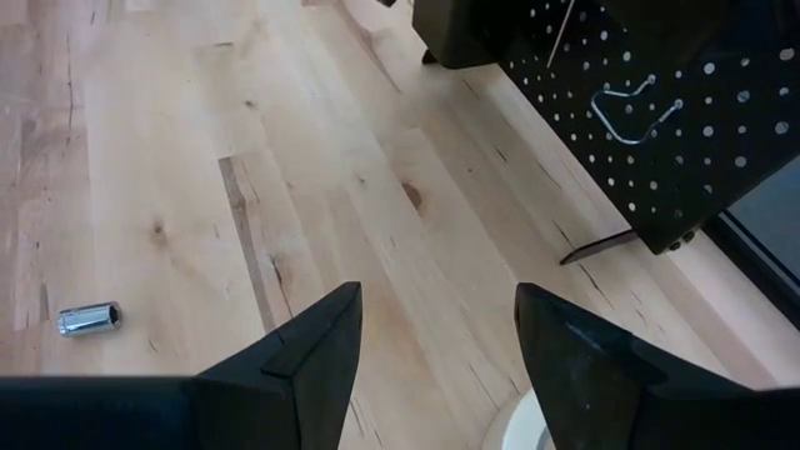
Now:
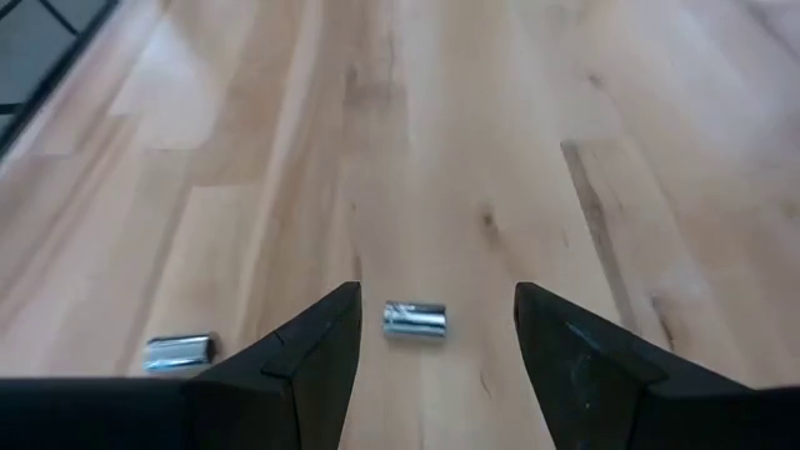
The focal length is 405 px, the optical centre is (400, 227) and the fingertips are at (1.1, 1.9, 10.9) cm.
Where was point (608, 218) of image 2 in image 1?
[248, 210]
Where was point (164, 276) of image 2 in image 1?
out of view
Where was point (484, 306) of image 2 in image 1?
[154, 295]
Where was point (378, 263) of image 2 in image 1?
[63, 284]
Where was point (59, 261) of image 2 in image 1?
out of view
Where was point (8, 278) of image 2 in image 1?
out of view
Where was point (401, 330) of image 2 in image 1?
[77, 329]
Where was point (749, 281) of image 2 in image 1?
[331, 231]
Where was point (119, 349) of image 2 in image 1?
out of view
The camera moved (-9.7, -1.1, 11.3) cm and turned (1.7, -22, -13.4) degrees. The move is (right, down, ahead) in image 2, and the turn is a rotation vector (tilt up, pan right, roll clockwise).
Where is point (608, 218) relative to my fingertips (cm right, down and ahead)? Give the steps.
Match in image 1: (248, 210)
Lens distortion: small
Without the rotation = (248, 210) rotated by (-1.7, 22, 13.4) degrees = (415, 208)
Shift in x = 415 - 608 = -193 px
Pixels from centre = 415 - 400 = 15 px
Depth = (focal length · move right - pixels from centre · move ahead) / shift = (405 · (-9.7) - 15 · 11.3) / (-193) = (-3928.5 - 169.5) / (-193) = -4098 / (-193) = 21.2 cm
Right of the camera = (x - centre x) · depth / focal length = (608 - 400) · 21.2 / 405 = 10.9 cm
Down from the camera = (y - centre y) · depth / focal length = (218 - 227) · 21.2 / 405 = -0.5 cm
Offset = (right, down, depth) - fingertips = (10.9, -0.5, 21.2) - (1.1, 1.9, 10.9) = (9.8, -2.4, 10.3) cm
Is that point where the fingertips would close? no
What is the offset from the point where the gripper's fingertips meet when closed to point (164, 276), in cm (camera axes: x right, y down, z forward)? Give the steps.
Match in image 1: out of view, so can't triangulate
Depth by eye ≈ 20.7 cm
Right of the camera ≈ -12.2 cm
Down from the camera ≈ 2.6 cm
Offset = (right, down, depth) - fingertips = (-12.2, 2.6, 20.7) - (1.1, 1.9, 10.9) = (-13.3, 0.7, 9.8) cm
Is that point where the fingertips would close? no
